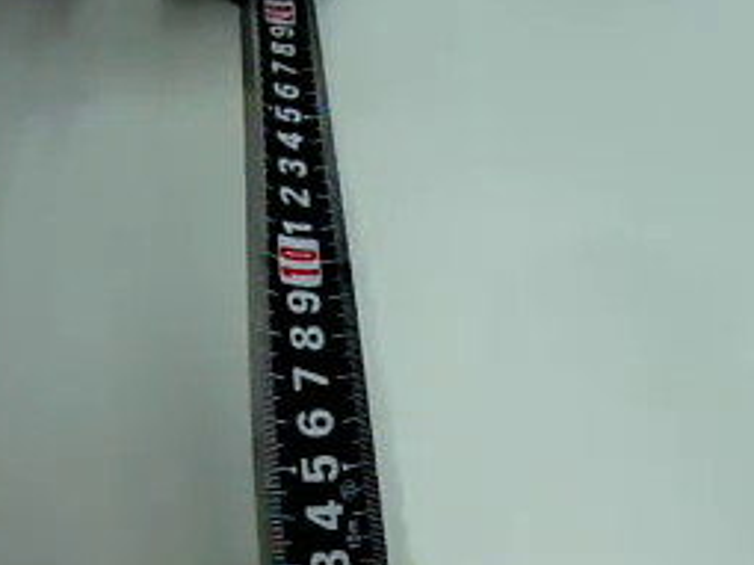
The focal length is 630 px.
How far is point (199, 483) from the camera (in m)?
0.139
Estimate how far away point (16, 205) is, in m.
0.168
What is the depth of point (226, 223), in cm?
16.1
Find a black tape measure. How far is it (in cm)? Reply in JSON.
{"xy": [323, 530], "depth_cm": 11.8}
